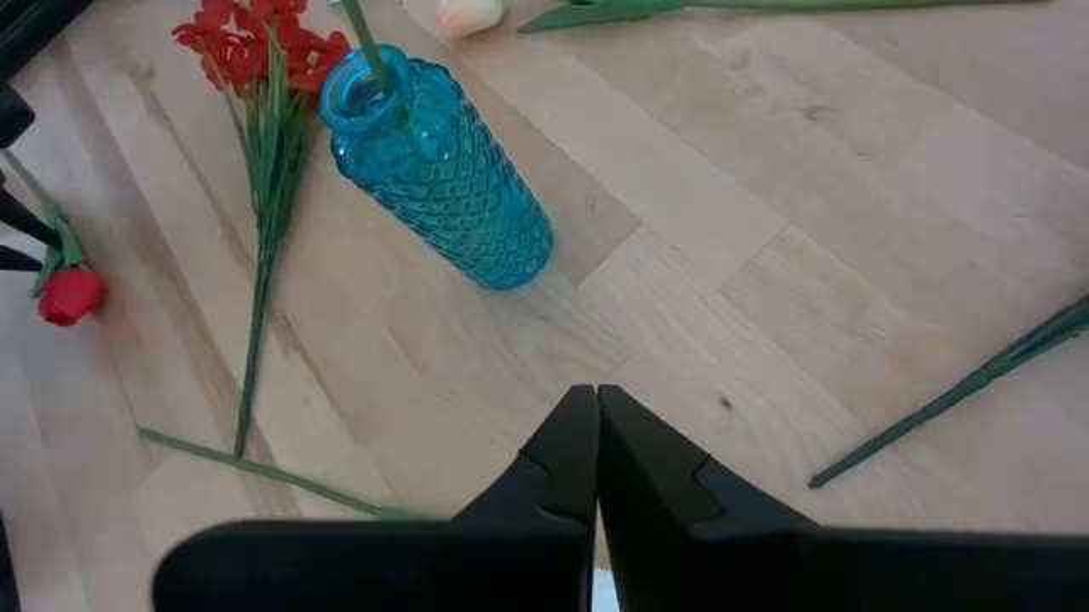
<question>If the teal vase were knocked directly away from the red flower seen at (74, 289), would it slide toward the right or left edge of the picture?</question>
<answer>right</answer>
<question>If the red flower seen at (74, 289) were slid straight up to the top edge of the photo, would it still be in the left half?</question>
<answer>yes</answer>
<question>If this photo were turned upside down, which would then appear higher in it: the teal vase or the red flower seen at (74, 289)?</question>
<answer>the red flower</answer>
<question>Suppose both were swapped for identical balls at the same spots. Which ball would appear tinier, the red flower seen at (74, 289) or the teal vase?</question>
<answer>the red flower</answer>
